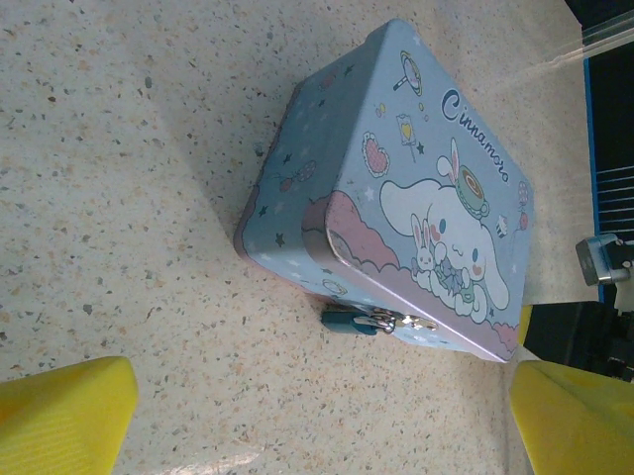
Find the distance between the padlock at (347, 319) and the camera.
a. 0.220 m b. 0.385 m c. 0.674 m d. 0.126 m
a. 0.220 m
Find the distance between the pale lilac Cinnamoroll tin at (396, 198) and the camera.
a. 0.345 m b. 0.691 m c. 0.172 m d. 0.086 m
c. 0.172 m
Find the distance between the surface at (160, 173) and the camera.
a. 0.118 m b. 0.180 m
b. 0.180 m
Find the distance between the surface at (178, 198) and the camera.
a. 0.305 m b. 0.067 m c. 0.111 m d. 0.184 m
d. 0.184 m
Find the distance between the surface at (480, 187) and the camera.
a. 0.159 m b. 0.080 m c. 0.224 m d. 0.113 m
c. 0.224 m
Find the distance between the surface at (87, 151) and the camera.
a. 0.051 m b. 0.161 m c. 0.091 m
b. 0.161 m
